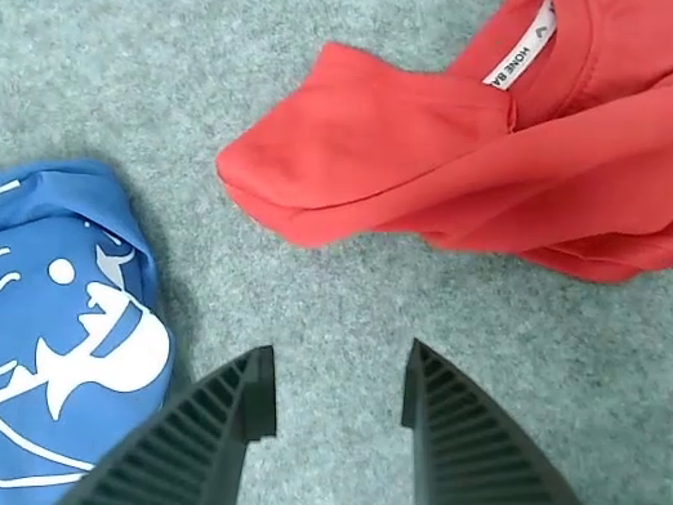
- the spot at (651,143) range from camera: 21.7 cm
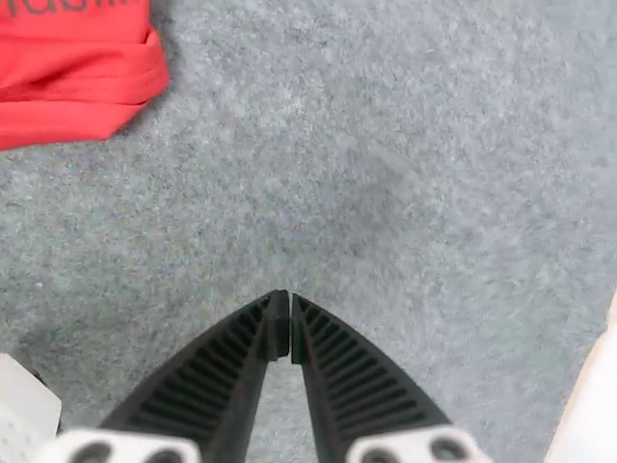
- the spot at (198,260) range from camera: 26.7 cm
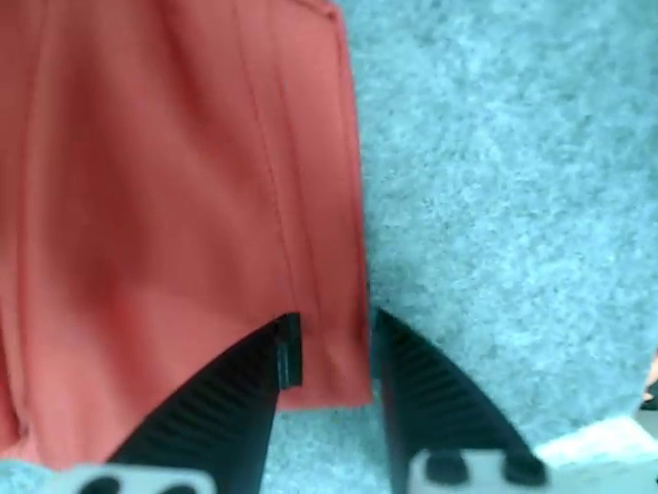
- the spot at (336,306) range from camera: 12.2 cm
